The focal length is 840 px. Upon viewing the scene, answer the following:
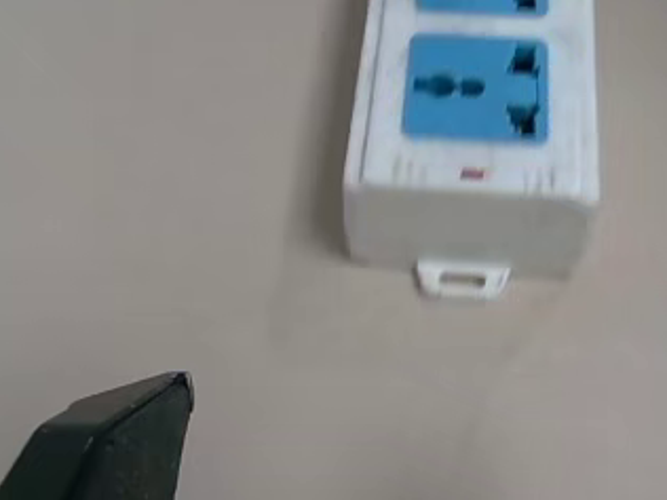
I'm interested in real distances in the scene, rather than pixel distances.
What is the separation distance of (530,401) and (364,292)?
4.9 centimetres

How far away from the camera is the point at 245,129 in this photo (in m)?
0.239

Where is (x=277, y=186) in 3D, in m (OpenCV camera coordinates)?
(-0.015, -0.017, 0.228)

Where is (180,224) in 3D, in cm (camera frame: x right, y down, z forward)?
(-4.0, -0.6, 22.4)

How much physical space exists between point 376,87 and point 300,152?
42 millimetres

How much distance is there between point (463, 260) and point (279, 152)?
0.062 m

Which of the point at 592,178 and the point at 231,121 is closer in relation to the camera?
the point at 592,178

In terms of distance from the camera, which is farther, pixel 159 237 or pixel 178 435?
pixel 159 237

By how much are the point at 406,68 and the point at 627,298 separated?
0.077 meters

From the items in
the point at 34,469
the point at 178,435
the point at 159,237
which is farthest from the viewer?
the point at 159,237

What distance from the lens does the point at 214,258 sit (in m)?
0.217

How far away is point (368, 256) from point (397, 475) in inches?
2.20

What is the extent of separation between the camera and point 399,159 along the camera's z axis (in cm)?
18.7

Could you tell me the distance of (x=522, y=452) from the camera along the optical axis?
7.13 inches

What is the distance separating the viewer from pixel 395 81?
19.9 centimetres

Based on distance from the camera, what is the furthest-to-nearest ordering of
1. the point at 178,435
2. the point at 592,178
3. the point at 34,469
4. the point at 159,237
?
the point at 159,237
the point at 592,178
the point at 178,435
the point at 34,469

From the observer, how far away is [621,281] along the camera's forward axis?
7.99 inches

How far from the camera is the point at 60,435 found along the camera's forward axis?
76 millimetres

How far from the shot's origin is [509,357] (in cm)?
19.5

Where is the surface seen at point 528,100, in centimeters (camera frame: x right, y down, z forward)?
(4.4, -3.4, 19.2)

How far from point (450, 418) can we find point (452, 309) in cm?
2.9

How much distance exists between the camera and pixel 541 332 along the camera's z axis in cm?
19.8
